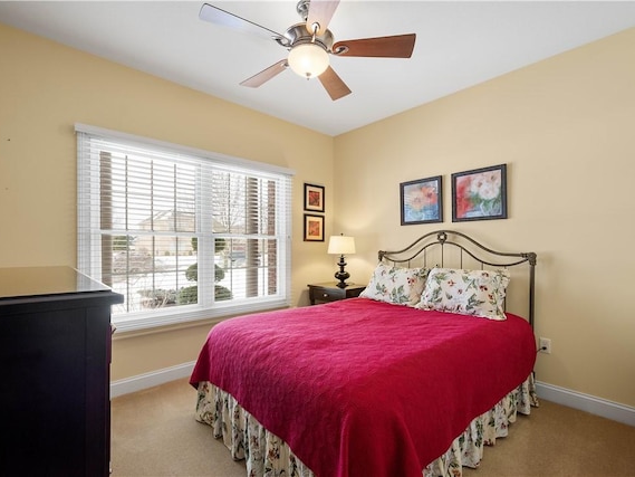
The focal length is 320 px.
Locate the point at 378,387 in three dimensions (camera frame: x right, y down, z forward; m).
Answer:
(0.24, 0.59, 1.30)

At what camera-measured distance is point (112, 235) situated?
261 cm

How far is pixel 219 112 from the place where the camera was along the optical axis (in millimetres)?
3222

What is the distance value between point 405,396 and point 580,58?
9.02 ft

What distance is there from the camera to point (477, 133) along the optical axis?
2.96 m

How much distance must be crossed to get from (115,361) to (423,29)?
3367mm

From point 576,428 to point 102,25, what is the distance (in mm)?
4117

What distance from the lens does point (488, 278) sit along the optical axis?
2491 mm

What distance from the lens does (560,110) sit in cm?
250

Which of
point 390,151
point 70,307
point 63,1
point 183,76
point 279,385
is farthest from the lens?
point 390,151

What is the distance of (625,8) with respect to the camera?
2040 millimetres

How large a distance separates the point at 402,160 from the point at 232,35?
207 cm

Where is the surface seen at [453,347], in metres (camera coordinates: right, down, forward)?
(0.72, 0.58, 1.74)

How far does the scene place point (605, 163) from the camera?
2.30m

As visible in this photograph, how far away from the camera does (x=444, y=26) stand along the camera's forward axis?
2185 millimetres

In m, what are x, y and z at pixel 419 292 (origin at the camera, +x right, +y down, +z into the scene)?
(0.89, 0.47, 2.86)

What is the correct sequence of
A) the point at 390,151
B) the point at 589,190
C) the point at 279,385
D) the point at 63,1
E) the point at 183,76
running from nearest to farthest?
the point at 279,385
the point at 63,1
the point at 589,190
the point at 183,76
the point at 390,151

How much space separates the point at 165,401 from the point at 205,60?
270 cm

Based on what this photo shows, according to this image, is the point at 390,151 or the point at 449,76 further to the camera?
the point at 390,151

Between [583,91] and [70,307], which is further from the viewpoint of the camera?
[583,91]

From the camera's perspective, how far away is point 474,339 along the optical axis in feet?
6.24

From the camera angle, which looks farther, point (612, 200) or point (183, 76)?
point (183, 76)

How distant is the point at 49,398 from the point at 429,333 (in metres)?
1.76
